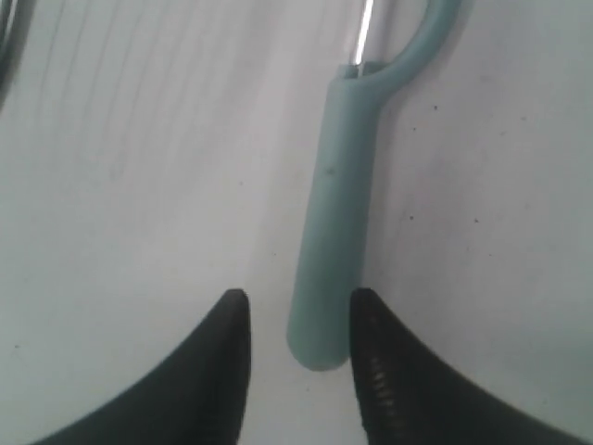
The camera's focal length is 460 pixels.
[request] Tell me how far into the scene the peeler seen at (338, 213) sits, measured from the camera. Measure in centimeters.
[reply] The depth of the peeler seen at (338, 213) is 15.2 cm.
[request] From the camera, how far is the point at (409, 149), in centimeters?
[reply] From the look of it, the point at (409, 149) is 15.7 cm from the camera.
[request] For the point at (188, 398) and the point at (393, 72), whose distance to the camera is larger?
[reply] Out of the point at (188, 398) and the point at (393, 72), the one further from the camera is the point at (393, 72).
